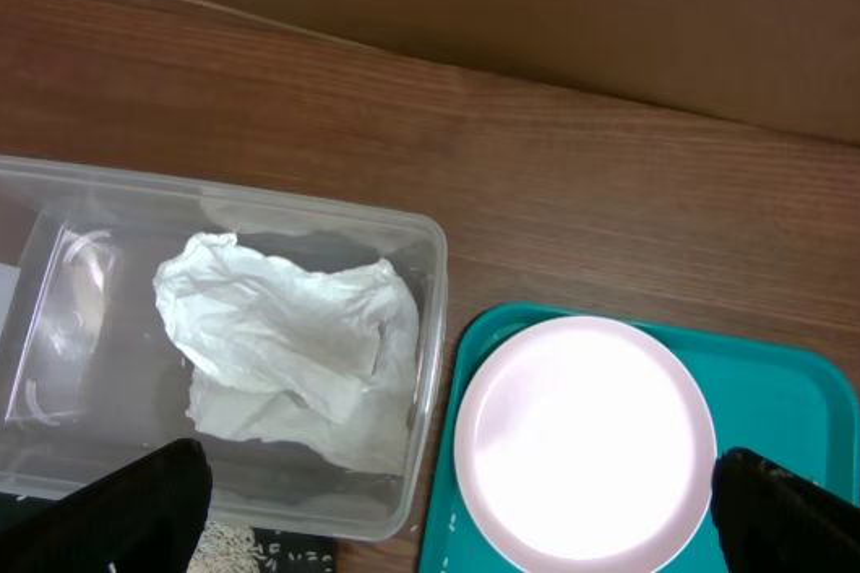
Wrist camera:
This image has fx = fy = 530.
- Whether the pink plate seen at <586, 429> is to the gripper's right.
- Yes.
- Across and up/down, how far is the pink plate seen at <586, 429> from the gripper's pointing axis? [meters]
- Go 0.092 m to the right and 0.200 m down.
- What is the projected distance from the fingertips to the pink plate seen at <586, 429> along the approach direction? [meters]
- 0.235 m along the approach axis.
